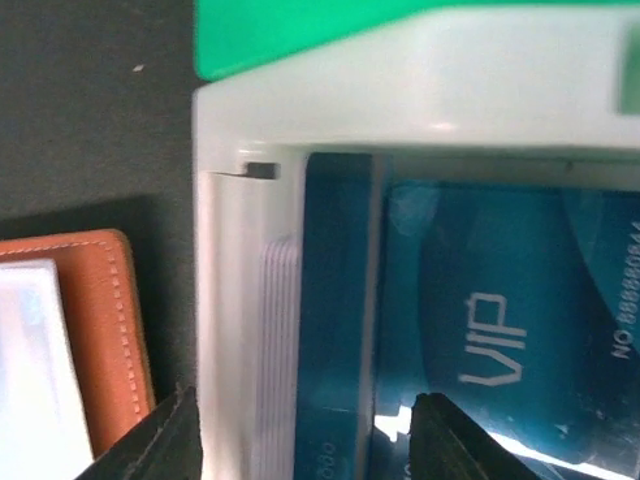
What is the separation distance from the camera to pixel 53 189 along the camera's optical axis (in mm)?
135

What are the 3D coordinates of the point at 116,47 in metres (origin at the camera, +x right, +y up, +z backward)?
(-0.052, 0.049, -0.126)

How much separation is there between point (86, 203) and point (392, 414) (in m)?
0.095

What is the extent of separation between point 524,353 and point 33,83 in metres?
0.138

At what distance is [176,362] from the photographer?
136 millimetres

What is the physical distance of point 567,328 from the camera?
102mm

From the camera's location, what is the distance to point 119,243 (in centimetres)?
11.9

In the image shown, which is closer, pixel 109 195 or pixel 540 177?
pixel 540 177

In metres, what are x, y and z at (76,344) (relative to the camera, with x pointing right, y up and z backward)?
(-0.060, -0.026, -0.121)

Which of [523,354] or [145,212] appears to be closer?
[523,354]

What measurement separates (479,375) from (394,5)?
8.3 centimetres

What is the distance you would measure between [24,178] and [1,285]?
1.24 inches

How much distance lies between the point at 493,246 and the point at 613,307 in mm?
25

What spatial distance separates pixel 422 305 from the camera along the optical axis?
4.30 inches

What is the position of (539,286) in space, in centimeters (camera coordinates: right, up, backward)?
(4.3, -0.9, -10.3)

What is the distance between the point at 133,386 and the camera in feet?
0.398

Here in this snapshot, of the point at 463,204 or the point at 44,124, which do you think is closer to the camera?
the point at 463,204

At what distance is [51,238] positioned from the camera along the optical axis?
0.122 m

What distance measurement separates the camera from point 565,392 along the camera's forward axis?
0.341 feet

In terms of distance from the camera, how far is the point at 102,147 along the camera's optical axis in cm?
13.1

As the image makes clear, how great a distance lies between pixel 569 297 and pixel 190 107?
9.5 cm
